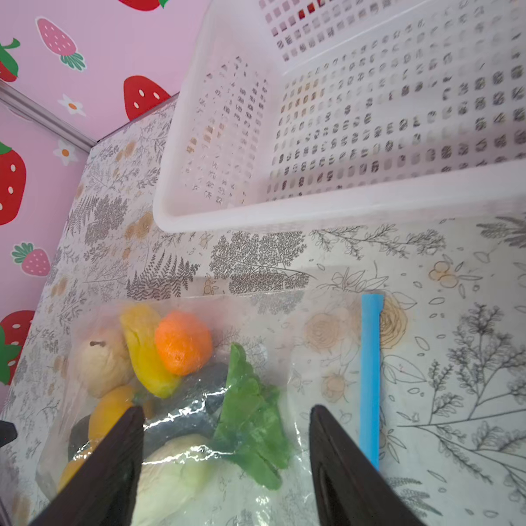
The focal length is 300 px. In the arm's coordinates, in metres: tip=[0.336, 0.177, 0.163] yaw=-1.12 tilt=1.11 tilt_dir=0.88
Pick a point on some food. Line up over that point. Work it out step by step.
Food: at (182, 333)
Going straight down, the gripper lands at: (367, 422)
Error right in the image ≈ -0.137 m
Error up in the image ≈ 0.070 m
Image right, in the arm's axes = (cos(yaw), sin(yaw)) = (cos(-1.12), sin(-1.12)) = (0.436, -0.900)
Image up, in the arm's axes = (-sin(yaw), cos(yaw)) = (0.900, 0.436)
Move = error right · image right + error up · image up = -0.137 · (0.436, -0.900) + 0.070 · (0.900, 0.436) = (0.003, 0.154) m
Target = tip + move = (0.336, 0.177) + (0.003, 0.154) = (0.339, 0.331) m
Length of the move = √(0.003² + 0.154²) = 0.154 m
Lined up to begin with (within 0.02 m)? 0.154 ≥ 0.02, so no
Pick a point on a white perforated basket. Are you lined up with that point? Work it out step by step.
White perforated basket: at (354, 112)
Going straight down, the gripper lands at: (367, 422)
Error right in the image ≈ 0.045 m (measured parallel to the ground, though from here the point appears left of the landing spot)
Error up in the image ≈ 0.240 m
Image right, in the arm's axes = (cos(yaw), sin(yaw)) = (cos(-1.12), sin(-1.12)) = (0.436, -0.900)
Image up, in the arm's axes = (-sin(yaw), cos(yaw)) = (0.900, 0.436)
Move = error right · image right + error up · image up = 0.045 · (0.436, -0.900) + 0.240 · (0.900, 0.436) = (0.236, 0.064) m
Target = tip + move = (0.336, 0.177) + (0.236, 0.064) = (0.572, 0.241) m
Length of the move = √(0.236² + 0.064²) = 0.245 m
Lined up (within 0.02 m)? 0.245 ≥ 0.02, so no
